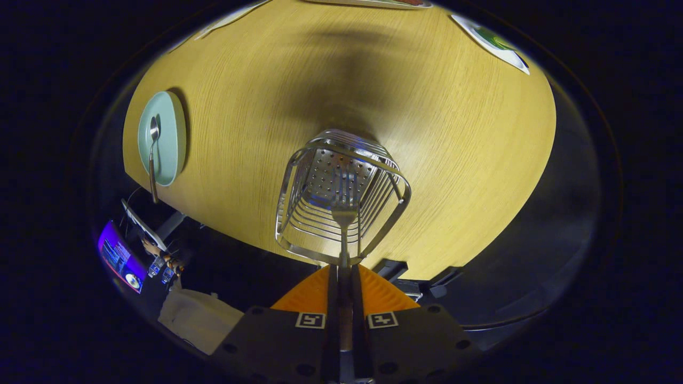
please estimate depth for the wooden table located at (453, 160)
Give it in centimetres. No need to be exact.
It's roughly 18 cm from the lens.
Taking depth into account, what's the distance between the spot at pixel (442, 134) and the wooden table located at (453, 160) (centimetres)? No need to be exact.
It's about 4 cm.
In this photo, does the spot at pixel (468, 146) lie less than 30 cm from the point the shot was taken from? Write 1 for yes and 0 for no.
1
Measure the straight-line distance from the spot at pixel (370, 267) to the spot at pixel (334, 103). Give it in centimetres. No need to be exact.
About 29 cm apart.
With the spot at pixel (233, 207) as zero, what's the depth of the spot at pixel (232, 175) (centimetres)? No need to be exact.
Looks like -3 cm.
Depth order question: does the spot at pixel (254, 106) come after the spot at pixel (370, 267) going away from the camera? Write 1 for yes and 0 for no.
0
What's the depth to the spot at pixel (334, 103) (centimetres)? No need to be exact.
Around 15 cm.
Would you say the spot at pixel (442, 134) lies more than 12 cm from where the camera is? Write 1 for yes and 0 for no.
1
